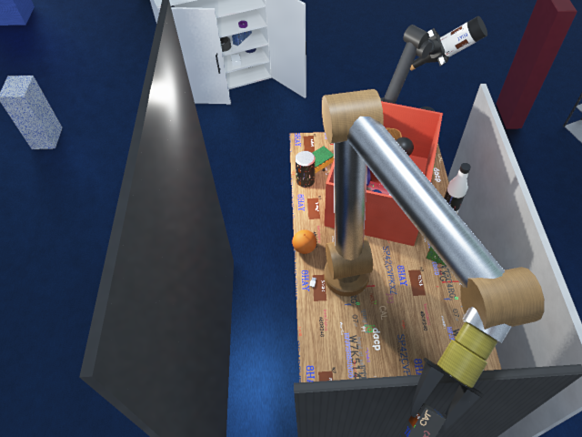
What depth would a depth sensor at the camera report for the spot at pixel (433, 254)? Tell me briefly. I'd estimate 4.9 feet.
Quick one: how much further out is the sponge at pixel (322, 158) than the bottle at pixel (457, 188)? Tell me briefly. Roughly 0.8 feet.
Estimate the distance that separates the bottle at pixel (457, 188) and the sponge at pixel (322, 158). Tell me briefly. Straight line: 1.6 feet.
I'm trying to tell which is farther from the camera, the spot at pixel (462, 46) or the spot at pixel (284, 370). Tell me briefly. Probably the spot at pixel (284, 370).
